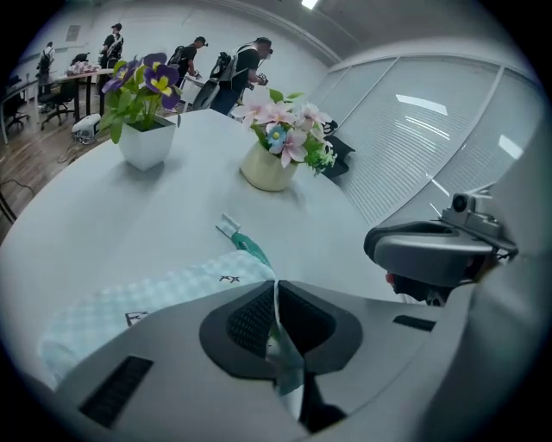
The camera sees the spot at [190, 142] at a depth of 25 centimeters.
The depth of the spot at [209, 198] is 19 centimeters.
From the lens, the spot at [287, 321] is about 9 centimeters away.
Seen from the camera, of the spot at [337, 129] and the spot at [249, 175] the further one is the spot at [337, 129].
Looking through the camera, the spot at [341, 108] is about 119 centimeters away.
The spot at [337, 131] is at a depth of 116 centimeters.
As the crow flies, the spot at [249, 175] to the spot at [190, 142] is 17 centimeters.
